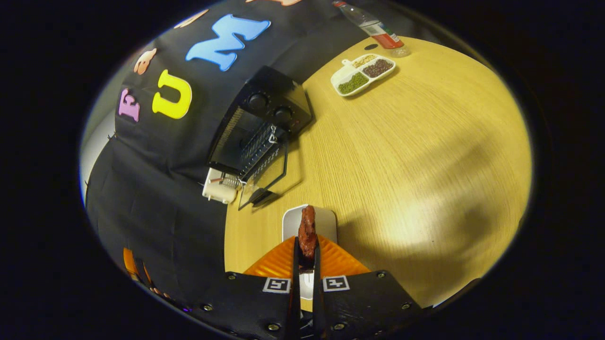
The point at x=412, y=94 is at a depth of 15.5 cm.
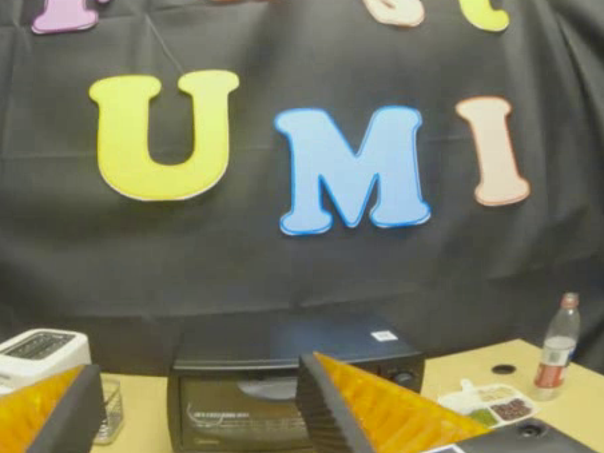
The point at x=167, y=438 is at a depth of 64.0 cm.
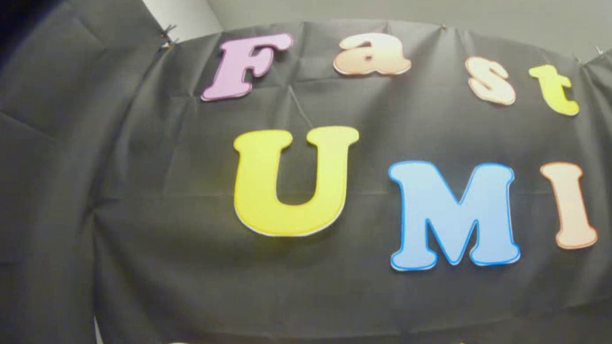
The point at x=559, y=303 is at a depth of 45.0 cm.
